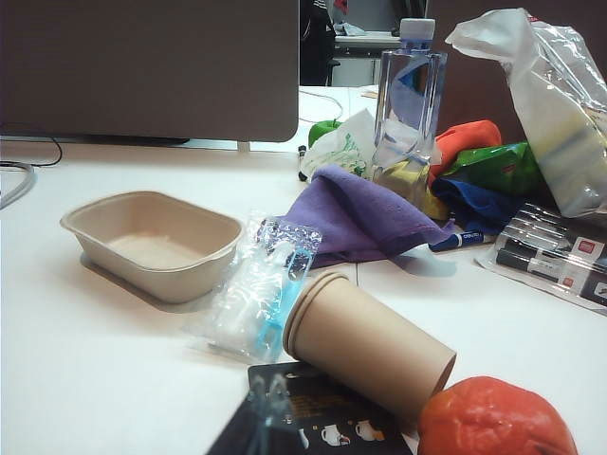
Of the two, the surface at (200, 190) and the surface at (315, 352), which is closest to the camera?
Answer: the surface at (315, 352)
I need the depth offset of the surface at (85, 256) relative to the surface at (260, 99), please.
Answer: -0.280 meters
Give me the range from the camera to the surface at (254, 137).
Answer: 0.779 meters
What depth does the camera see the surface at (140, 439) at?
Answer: 0.272 meters
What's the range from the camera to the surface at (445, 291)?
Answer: 0.421 meters
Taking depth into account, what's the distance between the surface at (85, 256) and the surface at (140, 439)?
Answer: 0.257 meters
